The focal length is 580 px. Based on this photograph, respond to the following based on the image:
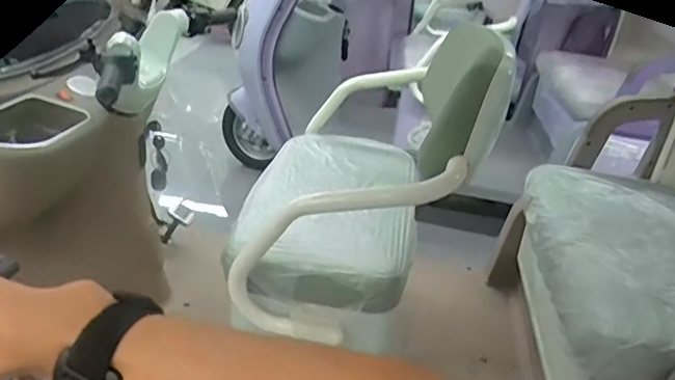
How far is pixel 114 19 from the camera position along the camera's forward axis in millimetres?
1449

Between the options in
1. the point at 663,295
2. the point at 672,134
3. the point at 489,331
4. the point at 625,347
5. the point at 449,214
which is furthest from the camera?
the point at 449,214

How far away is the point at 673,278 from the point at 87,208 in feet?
3.823

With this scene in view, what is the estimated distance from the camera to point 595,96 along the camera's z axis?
1.791m

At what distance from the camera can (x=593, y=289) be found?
1030 mm

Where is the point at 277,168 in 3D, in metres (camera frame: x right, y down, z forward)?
(-0.131, -0.047, 1.271)

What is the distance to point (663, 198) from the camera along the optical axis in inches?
50.21

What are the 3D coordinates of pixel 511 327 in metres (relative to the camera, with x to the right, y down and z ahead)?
(0.495, 0.391, 1.648)

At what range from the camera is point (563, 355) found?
101.5 centimetres

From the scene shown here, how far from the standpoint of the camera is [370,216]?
106.9 cm

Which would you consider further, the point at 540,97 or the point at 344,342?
the point at 540,97

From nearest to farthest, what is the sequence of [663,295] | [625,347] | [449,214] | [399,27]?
[625,347] → [663,295] → [449,214] → [399,27]

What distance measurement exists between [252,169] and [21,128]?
5.341 feet

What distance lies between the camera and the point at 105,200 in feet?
4.136

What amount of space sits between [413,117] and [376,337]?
114.0 cm

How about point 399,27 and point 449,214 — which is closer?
point 449,214

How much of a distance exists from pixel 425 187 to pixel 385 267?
9.54 inches

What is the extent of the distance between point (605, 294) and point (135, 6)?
4.144ft

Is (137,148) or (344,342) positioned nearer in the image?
(344,342)

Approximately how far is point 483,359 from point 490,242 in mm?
911

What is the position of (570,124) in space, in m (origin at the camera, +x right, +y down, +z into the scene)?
(0.791, -0.224, 1.965)

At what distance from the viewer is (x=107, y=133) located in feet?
3.924

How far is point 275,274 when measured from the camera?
1.007 metres
